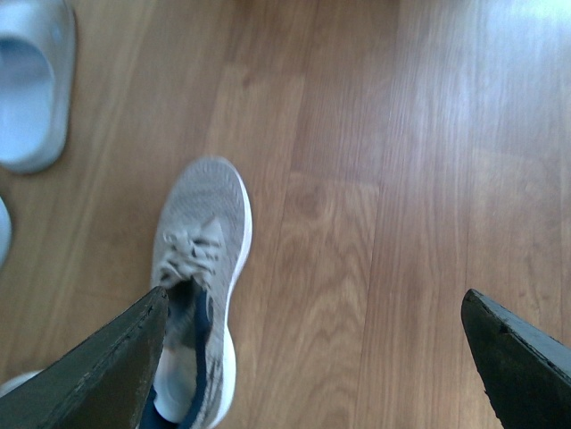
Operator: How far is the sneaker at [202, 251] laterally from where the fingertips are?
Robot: My estimate is 78 mm left.
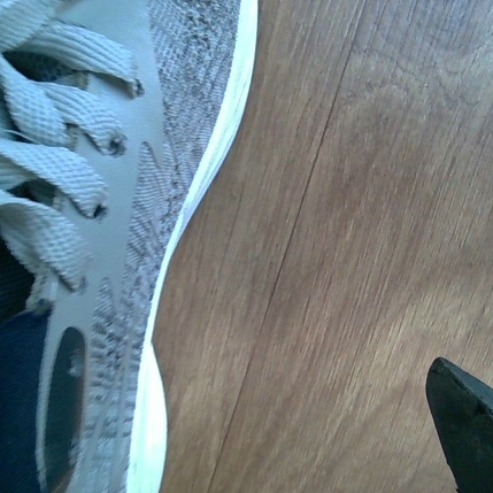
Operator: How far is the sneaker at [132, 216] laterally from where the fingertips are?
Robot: My estimate is 21 mm left.
